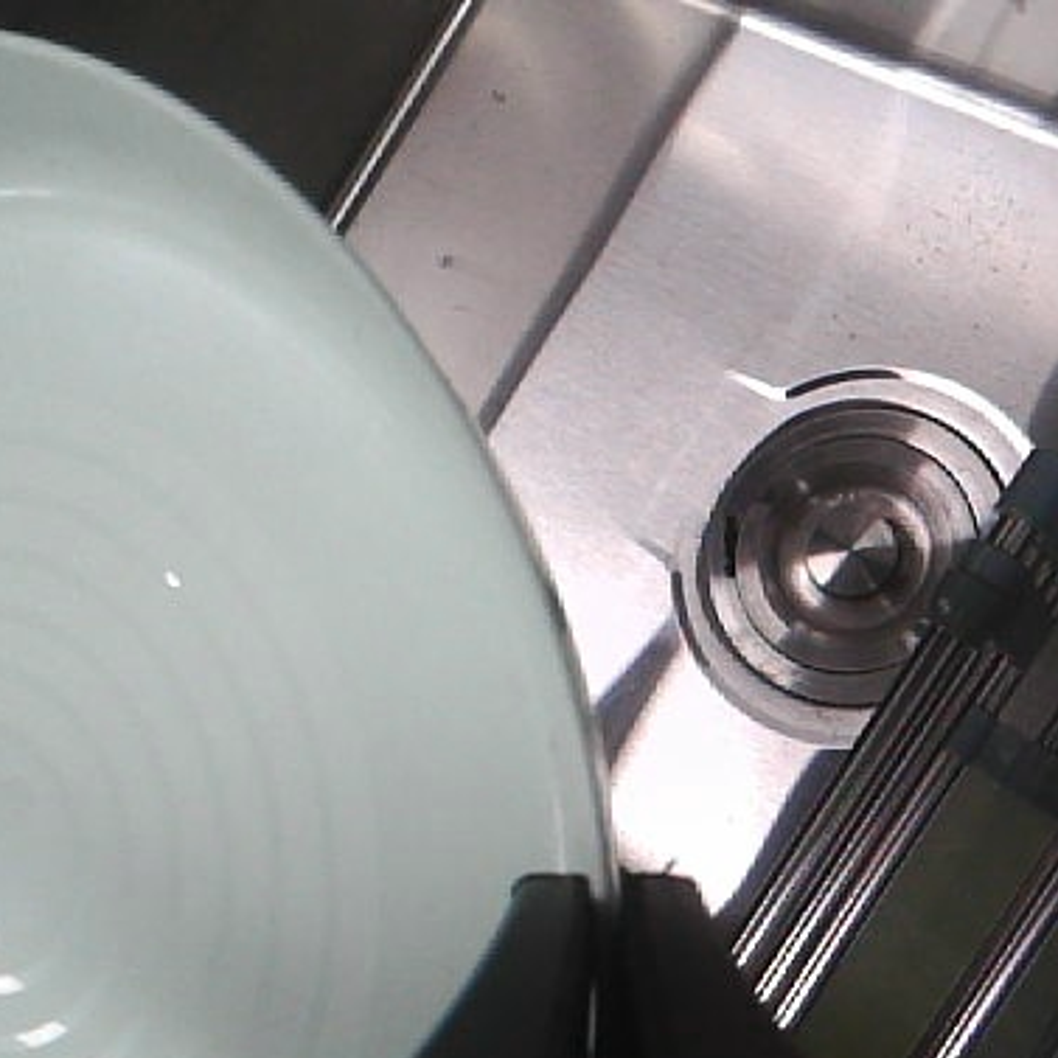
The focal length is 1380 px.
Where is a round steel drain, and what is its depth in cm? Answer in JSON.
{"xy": [832, 534], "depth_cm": 50.7}
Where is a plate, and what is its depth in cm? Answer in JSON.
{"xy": [152, 736], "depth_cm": 15.7}
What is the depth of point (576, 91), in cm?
57.9
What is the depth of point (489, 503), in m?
0.134
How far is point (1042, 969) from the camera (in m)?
0.356
